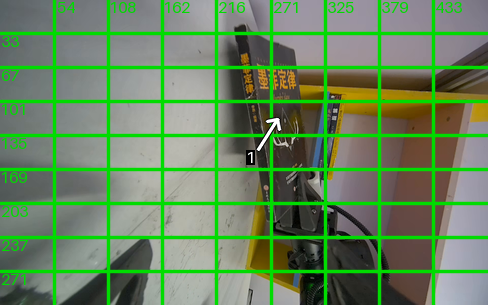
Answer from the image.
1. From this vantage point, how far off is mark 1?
approx. 0.232 metres
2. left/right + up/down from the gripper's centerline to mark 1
right: 0.054 metres, up: 0.018 metres
